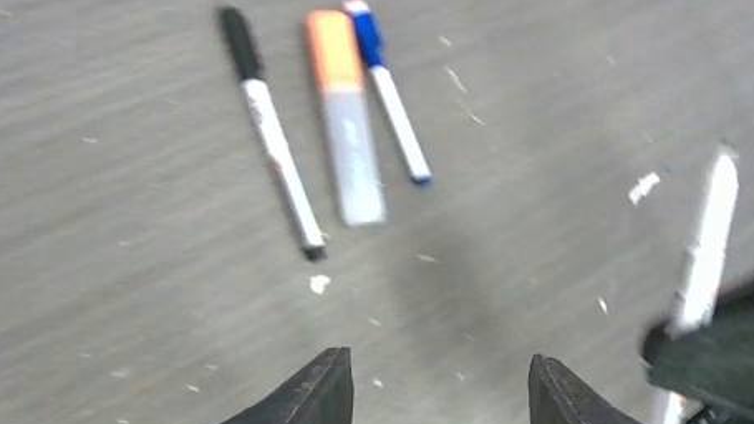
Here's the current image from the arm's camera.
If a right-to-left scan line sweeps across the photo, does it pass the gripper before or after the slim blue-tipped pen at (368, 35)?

before

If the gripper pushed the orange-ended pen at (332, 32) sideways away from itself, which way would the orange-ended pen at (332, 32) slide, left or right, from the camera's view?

left

